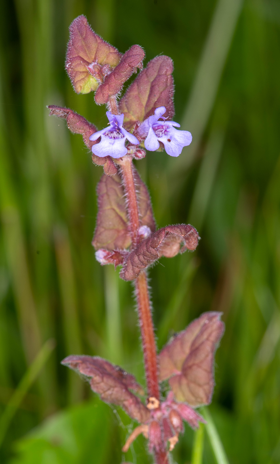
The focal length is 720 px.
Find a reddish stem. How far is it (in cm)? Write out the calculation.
Pixel: (130, 195)
Edges: (125, 156), (135, 244)
Span in pixels = sqrt((135 - 125)^2 + (244 - 156)^2) = 89 px
True span: about 2.1 cm
Depth = focal length * true span / span in pixels = 720 * 2.1 / 89 = 17.0 cm
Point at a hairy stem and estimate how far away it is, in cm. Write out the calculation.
Pixel: (147, 334)
Edges: (140, 272), (154, 396)
Span in pixels = sqrt((154 - 140)^2 + (396 - 272)^2) = 125 px
True span: about 3.1 cm
Depth = focal length * true span / span in pixels = 720 * 3.1 / 125 = 17.9 cm
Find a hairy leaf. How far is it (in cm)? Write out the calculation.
Pixel: (193, 359)
Edges: (181, 400), (206, 312)
Span in pixels = sqrt((206 - 181)^2 + (400 - 312)^2) = 91 px
True span: about 2.3 cm
Depth = focal length * true span / span in pixels = 720 * 2.3 / 91 = 18.2 cm
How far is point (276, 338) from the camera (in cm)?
24.8
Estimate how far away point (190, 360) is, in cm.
18.3
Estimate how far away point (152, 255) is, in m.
0.156
